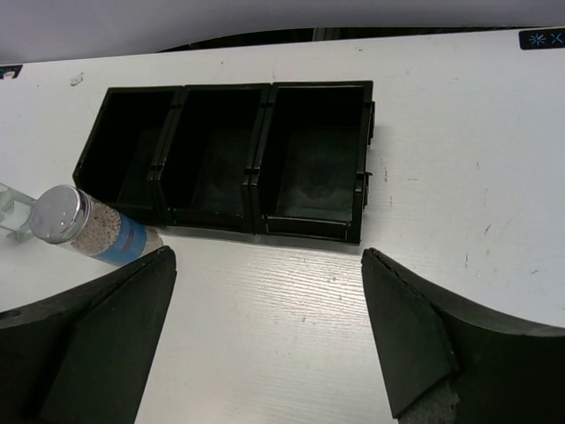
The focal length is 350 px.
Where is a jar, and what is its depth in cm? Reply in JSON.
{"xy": [69, 220], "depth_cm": 32.3}
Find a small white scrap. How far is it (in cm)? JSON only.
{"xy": [79, 79], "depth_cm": 62.8}
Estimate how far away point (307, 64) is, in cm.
51.9
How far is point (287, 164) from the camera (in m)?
0.458
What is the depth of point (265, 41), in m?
0.587
